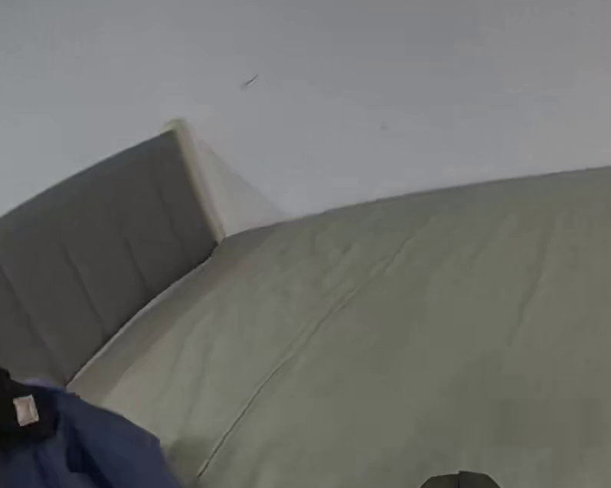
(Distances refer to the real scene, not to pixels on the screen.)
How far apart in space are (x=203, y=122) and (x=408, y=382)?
1.03 m

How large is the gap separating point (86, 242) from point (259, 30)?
2.114ft

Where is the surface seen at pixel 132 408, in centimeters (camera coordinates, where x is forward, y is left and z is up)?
(61.7, 27.9, -23.2)

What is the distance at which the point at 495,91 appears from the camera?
34.44 inches

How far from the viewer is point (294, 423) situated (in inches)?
17.51

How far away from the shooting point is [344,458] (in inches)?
14.54

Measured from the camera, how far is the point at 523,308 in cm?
46.4

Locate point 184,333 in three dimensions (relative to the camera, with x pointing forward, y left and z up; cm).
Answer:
(78.6, 22.7, -15.5)

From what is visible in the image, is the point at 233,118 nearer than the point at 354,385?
No

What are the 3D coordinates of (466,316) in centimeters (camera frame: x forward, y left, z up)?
(49.4, -19.3, -8.7)

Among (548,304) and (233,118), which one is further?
(233,118)

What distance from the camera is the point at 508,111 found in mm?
879

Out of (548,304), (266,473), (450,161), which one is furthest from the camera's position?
(450,161)

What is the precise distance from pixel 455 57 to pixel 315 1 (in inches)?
14.33

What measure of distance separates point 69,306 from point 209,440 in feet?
1.87

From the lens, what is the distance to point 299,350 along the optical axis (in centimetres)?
57.6

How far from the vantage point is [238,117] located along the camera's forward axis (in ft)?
3.90

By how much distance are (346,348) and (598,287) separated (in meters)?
0.33

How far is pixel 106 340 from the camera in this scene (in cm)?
92.8

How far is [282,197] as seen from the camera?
48.37 inches

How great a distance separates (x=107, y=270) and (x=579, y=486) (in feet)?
3.26

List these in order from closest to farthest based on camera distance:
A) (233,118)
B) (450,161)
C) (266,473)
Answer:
(266,473), (450,161), (233,118)

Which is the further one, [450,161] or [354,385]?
[450,161]
